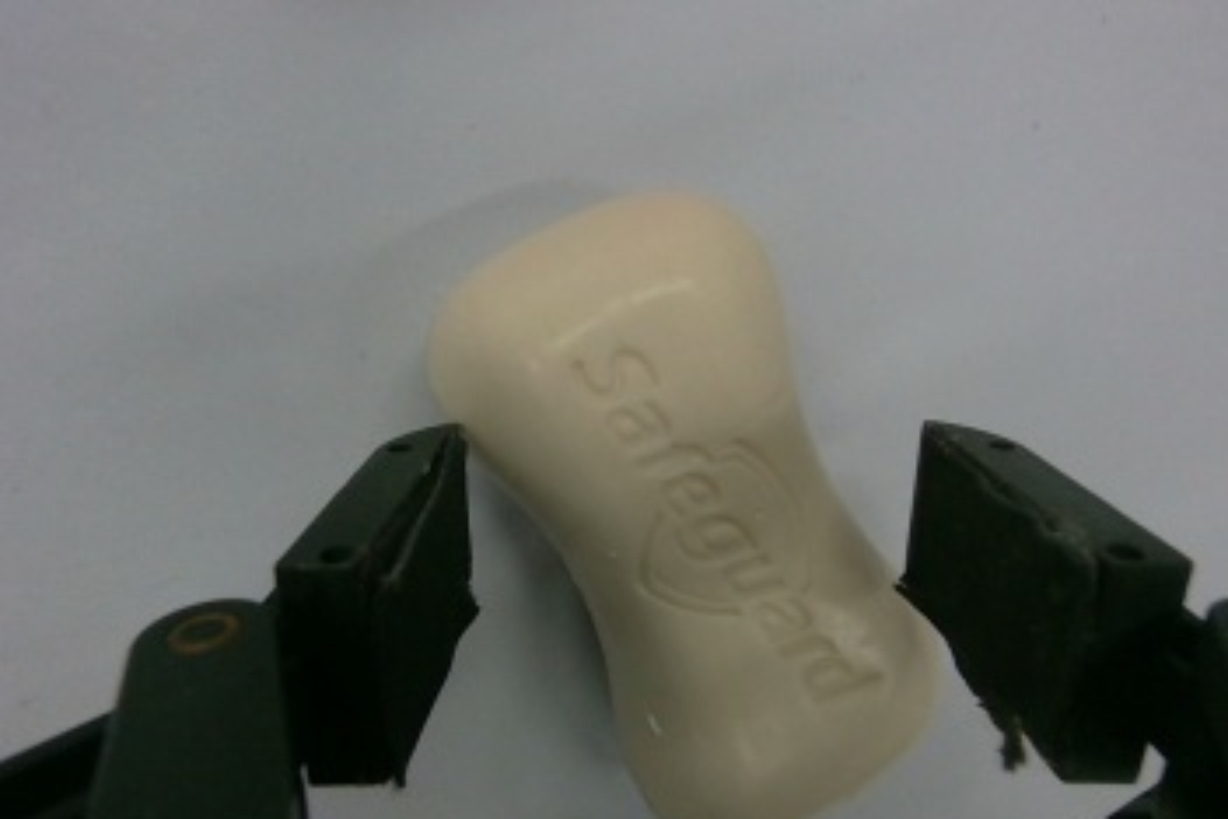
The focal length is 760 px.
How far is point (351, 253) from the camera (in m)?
0.120
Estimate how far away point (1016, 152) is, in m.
0.145
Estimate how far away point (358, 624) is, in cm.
6.5
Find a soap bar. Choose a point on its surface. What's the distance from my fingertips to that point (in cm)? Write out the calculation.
Where the fingertips would meet: at (694, 470), depth ≈ 11.4 cm
Soap bar: at (610, 376), depth ≈ 9.9 cm
Ahead = object depth − fingertip depth = 9.9 − 11.4 = -1.5 cm
Right of the fingertips ≈ -1.2 cm
Down from the fingertips ≈ -1.3 cm
Straight-line distance = √(ahead² + right² + down²) = √((-1.5)² + (-1.2)² + (-1.3)²) = 2.3 cm
